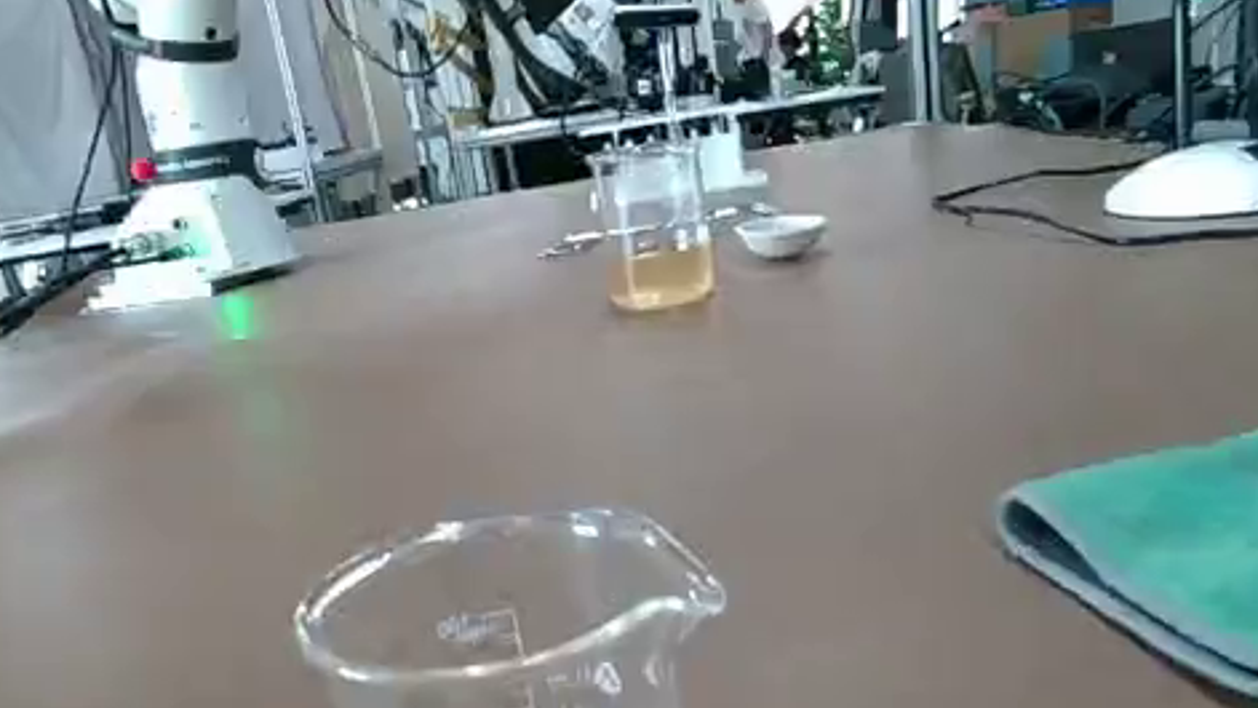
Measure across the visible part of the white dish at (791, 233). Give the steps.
Physical span ~ 5.7 cm
Edge pixels: (744, 241), (824, 232)
Apparent span = sqrt((824 - 744)**2 + (241 - 232)**2) = 81 px
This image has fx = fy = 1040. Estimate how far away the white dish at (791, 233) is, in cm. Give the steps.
Depth = focal length * physical span / apparent span = 1040 * 5.7 / 81 = 73.2 cm
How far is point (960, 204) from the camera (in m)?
0.90
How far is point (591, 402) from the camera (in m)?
0.50
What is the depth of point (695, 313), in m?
0.65
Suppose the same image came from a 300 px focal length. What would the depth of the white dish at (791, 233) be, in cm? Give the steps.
Depth = focal length * physical span / apparent span = 300 * 5.7 / 81 = 21.1 cm
